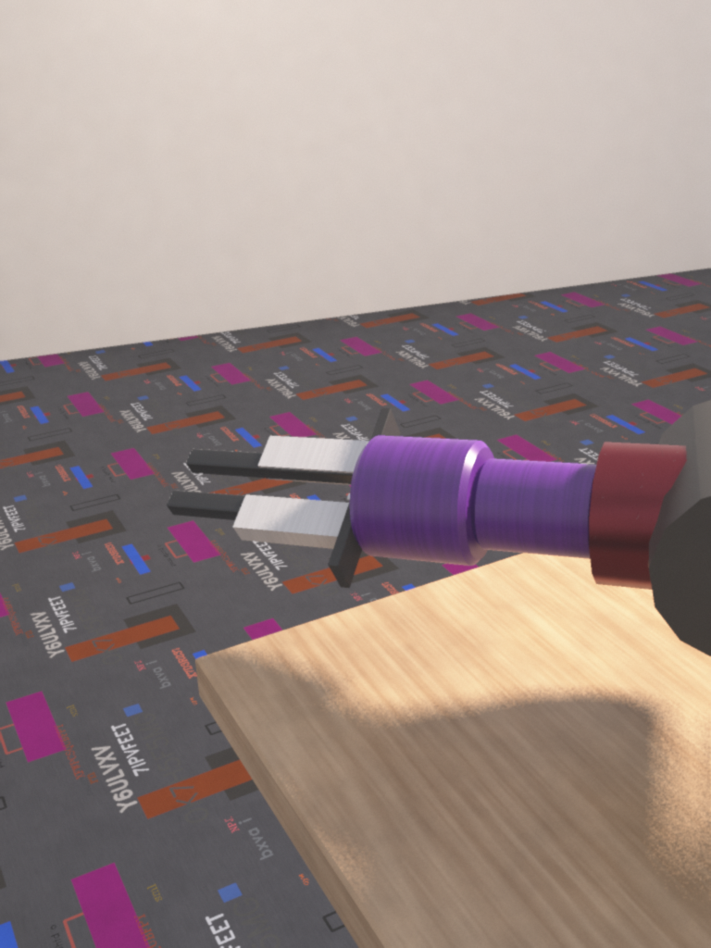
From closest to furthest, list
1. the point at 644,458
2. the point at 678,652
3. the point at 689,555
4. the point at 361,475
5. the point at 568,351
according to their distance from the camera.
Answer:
1. the point at 689,555
2. the point at 644,458
3. the point at 361,475
4. the point at 678,652
5. the point at 568,351

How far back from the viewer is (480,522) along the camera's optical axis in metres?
0.538

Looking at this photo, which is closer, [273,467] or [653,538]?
[653,538]

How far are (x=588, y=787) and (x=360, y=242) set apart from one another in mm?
2804

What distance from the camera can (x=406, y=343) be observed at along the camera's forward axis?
3.030 m

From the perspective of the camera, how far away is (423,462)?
54.5 cm

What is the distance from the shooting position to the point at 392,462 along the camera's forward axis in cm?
55.1

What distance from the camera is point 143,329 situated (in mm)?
3089

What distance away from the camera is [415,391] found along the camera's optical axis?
2717 mm

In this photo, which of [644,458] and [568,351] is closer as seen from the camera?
[644,458]

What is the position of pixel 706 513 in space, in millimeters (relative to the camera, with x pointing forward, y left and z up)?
(456, -151, -17)

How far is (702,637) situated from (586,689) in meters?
0.108

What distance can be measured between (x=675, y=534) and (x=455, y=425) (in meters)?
2.065

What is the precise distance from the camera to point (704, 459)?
48.4 cm

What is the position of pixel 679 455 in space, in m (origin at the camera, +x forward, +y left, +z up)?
(0.504, -0.153, 0.009)

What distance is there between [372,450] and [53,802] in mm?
1088

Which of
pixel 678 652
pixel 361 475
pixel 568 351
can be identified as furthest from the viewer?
pixel 568 351

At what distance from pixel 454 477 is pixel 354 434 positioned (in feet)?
6.428

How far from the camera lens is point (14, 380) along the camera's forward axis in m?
2.864

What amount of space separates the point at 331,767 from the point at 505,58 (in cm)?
292.5

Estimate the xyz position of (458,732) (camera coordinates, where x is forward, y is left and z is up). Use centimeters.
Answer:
(55.0, -5.3, -13.4)

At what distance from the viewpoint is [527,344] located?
299.6cm
